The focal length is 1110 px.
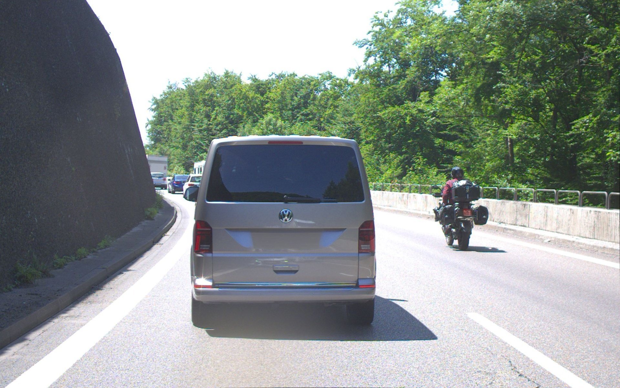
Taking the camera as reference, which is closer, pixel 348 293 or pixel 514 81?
pixel 348 293

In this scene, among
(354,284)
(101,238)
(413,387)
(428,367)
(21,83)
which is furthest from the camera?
(101,238)

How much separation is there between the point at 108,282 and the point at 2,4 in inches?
181

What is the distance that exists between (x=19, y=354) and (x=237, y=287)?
2025mm

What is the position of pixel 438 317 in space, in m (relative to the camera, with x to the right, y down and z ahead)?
(1.47, 1.42, 12.43)

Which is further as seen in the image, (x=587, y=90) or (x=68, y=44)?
(x=587, y=90)

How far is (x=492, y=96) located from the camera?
2109 inches

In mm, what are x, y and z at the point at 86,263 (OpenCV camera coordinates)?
(-3519, 1157, 17606)

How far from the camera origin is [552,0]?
4105 cm

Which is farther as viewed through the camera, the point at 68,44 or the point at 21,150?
the point at 68,44

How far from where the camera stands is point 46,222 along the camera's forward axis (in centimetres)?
1572

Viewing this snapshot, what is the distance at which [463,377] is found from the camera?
28.2 ft

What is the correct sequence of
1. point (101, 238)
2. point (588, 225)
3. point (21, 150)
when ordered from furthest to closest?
1. point (588, 225)
2. point (101, 238)
3. point (21, 150)

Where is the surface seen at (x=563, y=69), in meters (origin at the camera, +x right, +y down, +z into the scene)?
(11.19, -5.23, 48.48)

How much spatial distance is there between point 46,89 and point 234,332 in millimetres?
9162

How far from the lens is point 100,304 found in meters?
13.2

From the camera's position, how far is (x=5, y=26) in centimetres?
1672

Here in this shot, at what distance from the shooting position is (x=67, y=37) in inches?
916

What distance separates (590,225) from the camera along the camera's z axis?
27113 millimetres

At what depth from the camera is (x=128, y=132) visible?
1239 inches

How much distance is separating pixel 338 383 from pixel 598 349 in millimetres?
3177

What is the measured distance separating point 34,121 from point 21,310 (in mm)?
5870

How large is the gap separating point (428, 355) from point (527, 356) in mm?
876
